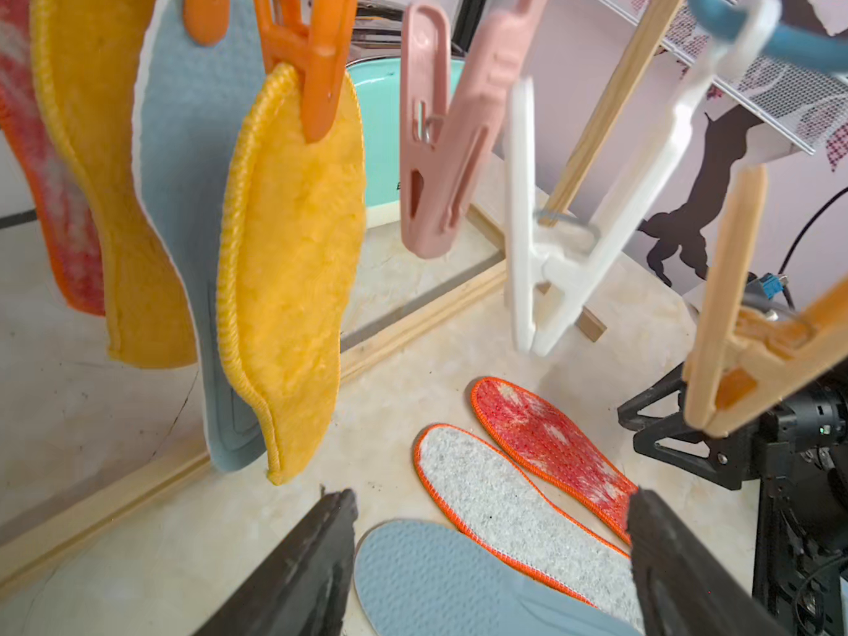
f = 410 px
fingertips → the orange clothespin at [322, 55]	122 mm.
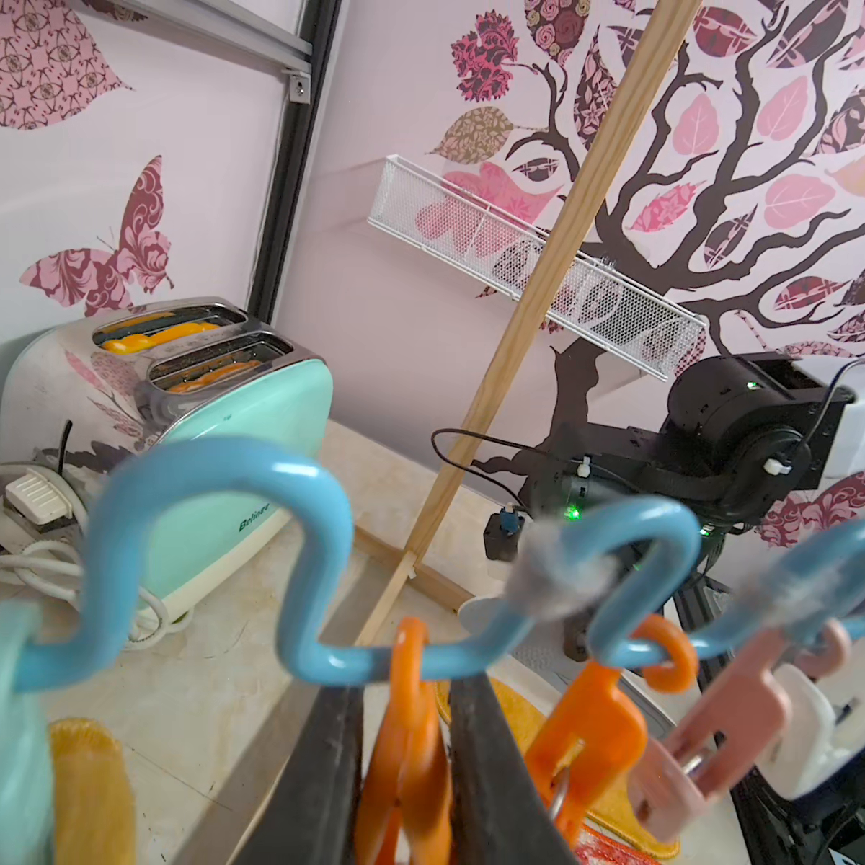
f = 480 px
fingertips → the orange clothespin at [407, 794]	22 mm.
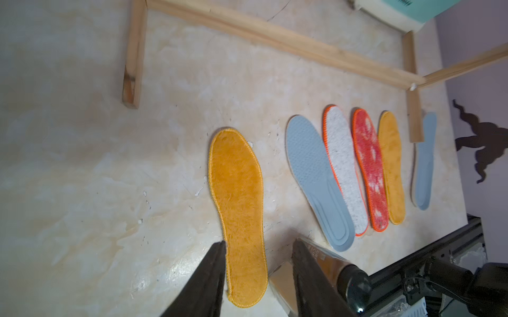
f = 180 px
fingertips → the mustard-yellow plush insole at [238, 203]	166 mm.
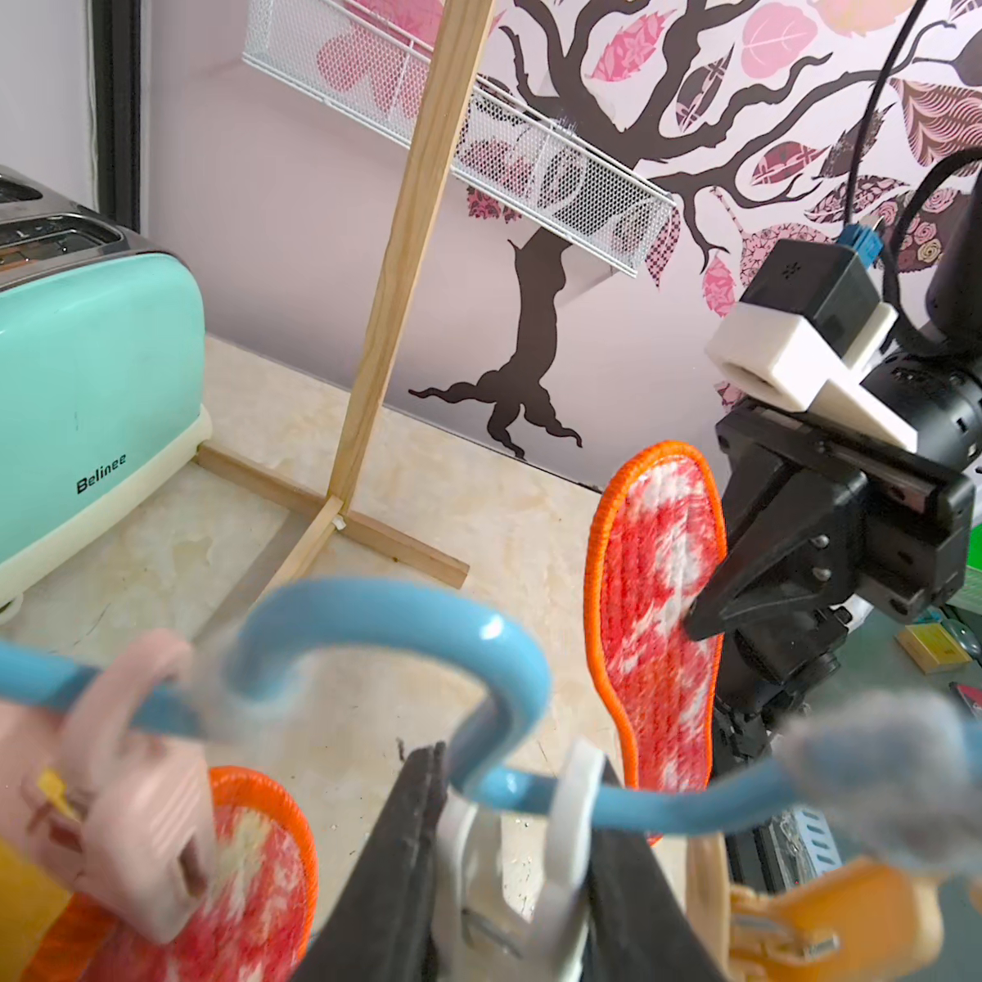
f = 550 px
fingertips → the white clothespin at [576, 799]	21 mm.
